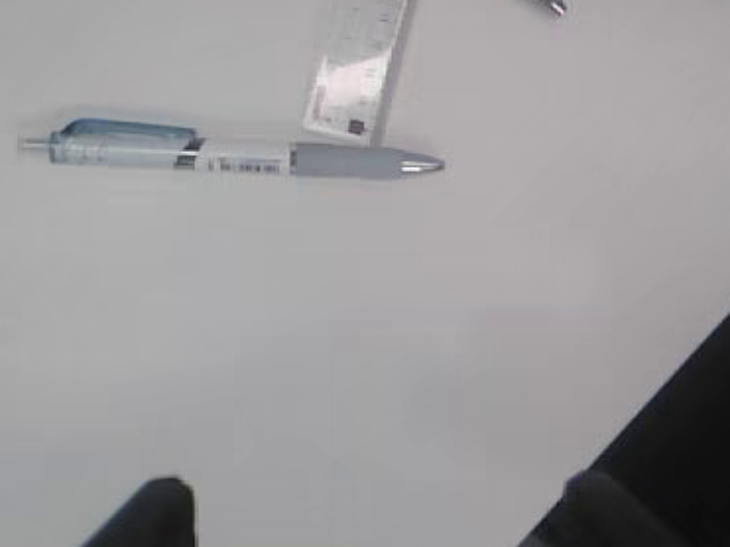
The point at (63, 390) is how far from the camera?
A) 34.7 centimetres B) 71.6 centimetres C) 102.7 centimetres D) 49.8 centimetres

A)

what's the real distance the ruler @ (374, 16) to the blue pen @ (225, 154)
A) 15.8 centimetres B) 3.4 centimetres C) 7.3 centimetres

C)

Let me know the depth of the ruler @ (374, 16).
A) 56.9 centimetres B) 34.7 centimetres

B)

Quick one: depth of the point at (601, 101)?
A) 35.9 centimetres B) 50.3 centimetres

A)

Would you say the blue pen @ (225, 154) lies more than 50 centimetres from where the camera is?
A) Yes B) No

B)

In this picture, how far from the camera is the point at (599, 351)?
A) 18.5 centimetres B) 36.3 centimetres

B)

